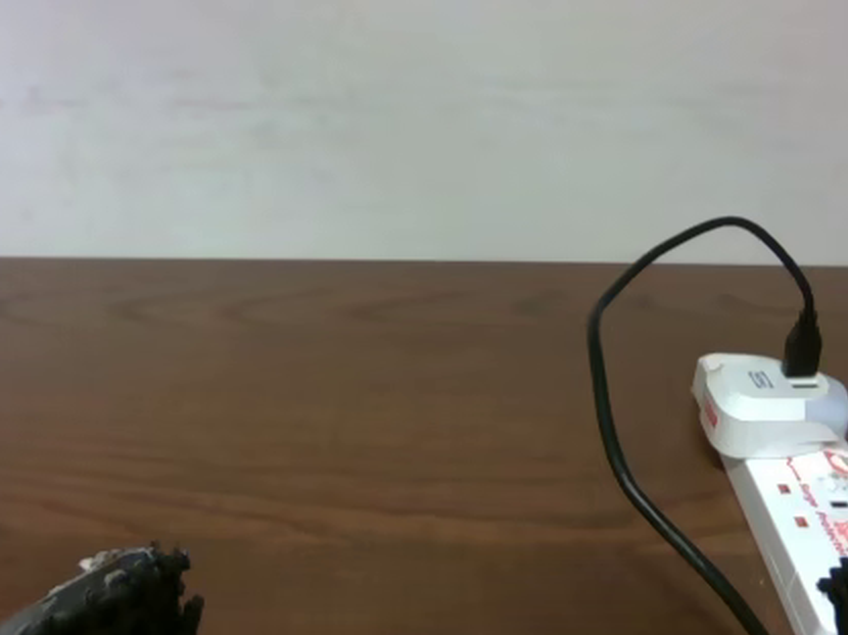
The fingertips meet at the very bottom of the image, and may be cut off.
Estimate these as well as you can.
how much do we shift the wrist sideways to center the fingers on the white adapter @ (775,419)
Use a full sentence.
The arm's lateral step to align the jaws with the white adapter @ (775,419) is 13.8 cm right.
Would the gripper still be short of the white adapter @ (775,419) after advancing 49 cm in the direction it points? (yes/no)
No
